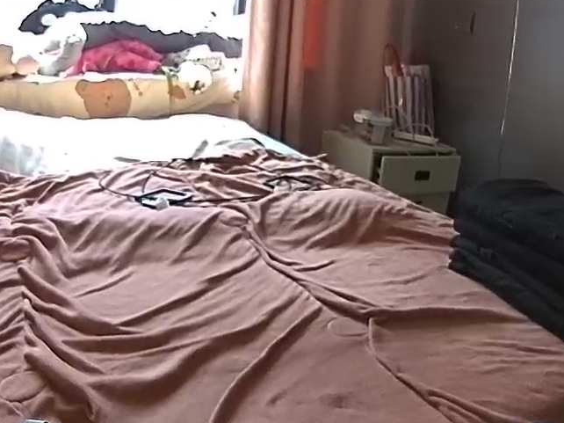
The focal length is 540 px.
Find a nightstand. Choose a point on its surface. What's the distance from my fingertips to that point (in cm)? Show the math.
Where the fingertips would meet: at (280, 407), depth ≈ 13.1 cm
Nightstand: at (414, 170), depth ≈ 190.0 cm
Forward = object depth − fingertip depth = 190.0 − 13.1 = 176.9 cm
Right of the fingertips ≈ 47.7 cm
Down from the fingertips ≈ -38.1 cm
Total distance = √(forward² + right² + down²) = √(176.9² + 47.7² + (-38.1)²) = 187.1 cm
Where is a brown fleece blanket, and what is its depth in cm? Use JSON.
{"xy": [243, 361], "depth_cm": 55.7}
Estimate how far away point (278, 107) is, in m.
2.012
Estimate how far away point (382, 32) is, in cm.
212.7
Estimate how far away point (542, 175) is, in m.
1.693
